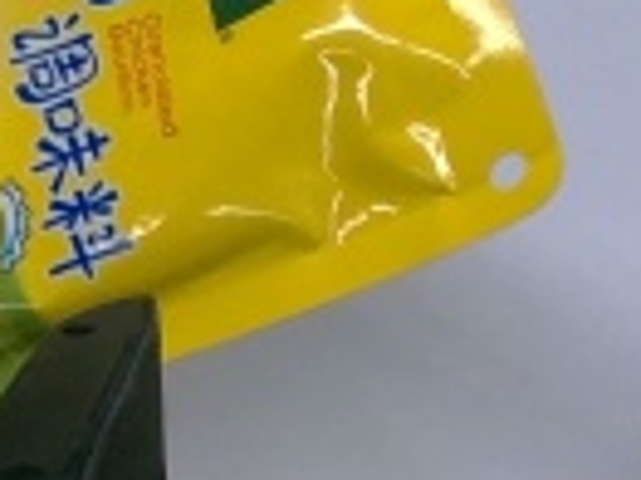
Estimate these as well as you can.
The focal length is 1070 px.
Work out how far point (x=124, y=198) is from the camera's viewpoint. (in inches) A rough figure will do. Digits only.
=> 8
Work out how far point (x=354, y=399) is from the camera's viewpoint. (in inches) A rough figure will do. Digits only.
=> 12
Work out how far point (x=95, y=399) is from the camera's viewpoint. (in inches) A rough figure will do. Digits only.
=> 3
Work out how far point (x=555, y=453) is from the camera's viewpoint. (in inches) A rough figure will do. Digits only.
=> 12
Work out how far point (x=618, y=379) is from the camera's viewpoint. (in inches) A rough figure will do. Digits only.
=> 12
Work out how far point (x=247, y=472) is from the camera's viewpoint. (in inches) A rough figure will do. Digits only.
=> 11
